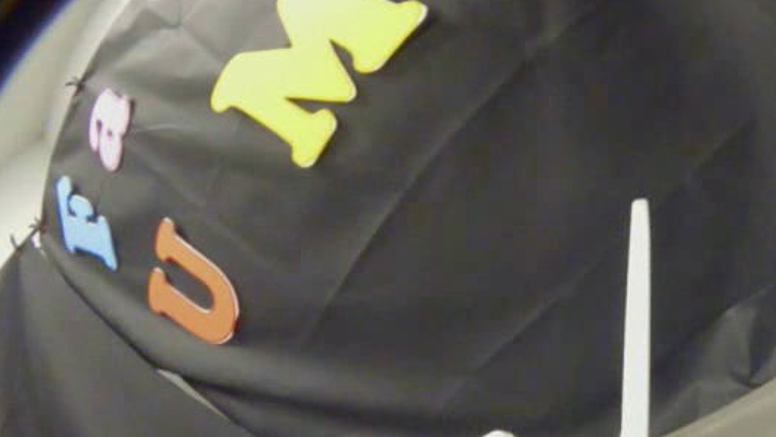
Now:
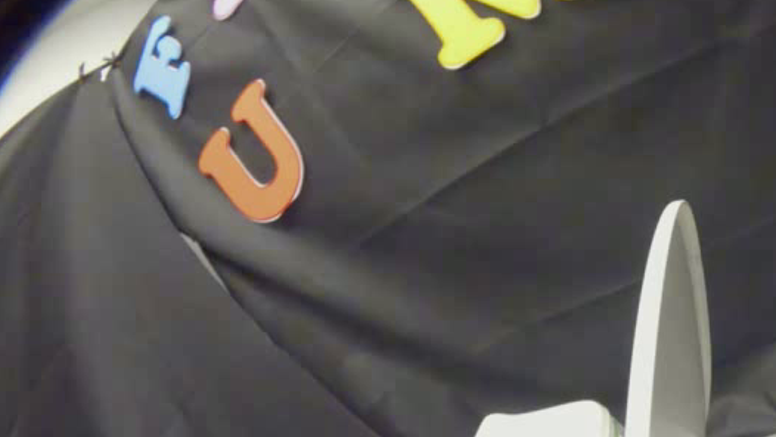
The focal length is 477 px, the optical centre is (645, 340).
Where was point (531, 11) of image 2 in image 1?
[349, 92]
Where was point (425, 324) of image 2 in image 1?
[389, 392]
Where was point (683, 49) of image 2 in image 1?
[496, 77]
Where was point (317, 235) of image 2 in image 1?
[269, 342]
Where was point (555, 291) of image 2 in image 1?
[486, 332]
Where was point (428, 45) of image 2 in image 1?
[281, 150]
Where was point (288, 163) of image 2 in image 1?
[219, 285]
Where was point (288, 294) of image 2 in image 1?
[266, 397]
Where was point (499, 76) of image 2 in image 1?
[350, 158]
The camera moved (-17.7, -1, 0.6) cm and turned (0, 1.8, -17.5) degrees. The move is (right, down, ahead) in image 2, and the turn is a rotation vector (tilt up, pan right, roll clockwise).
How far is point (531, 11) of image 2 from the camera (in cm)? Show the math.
In image 1: (349, 92)
Lens distortion: too large to triangulate
Estimated depth: about 59.3 cm
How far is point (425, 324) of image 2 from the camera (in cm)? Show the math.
In image 1: (389, 392)
Lens distortion: too large to triangulate
Estimated depth: about 106.9 cm
